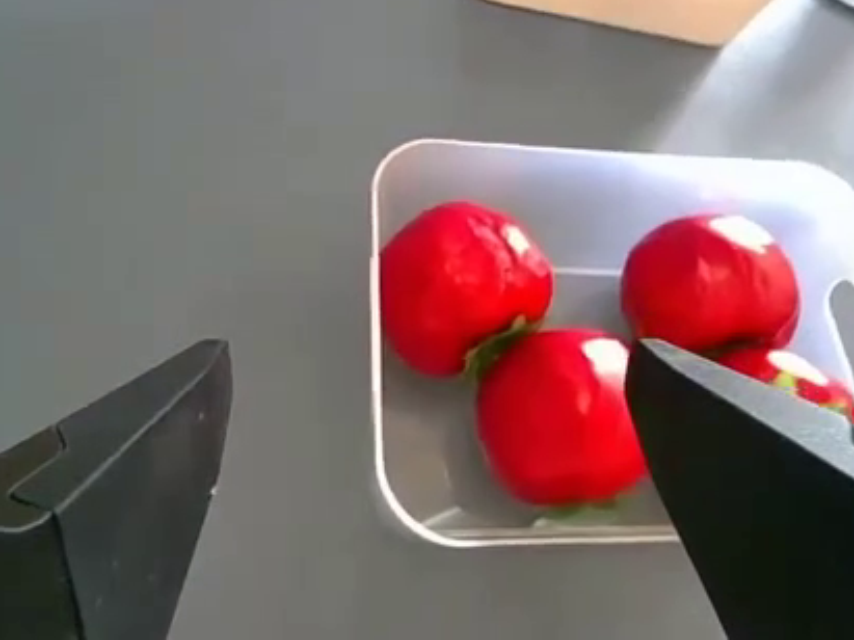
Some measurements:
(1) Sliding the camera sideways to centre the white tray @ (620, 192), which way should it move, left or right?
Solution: right
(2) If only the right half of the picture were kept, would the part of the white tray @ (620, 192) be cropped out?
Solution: no
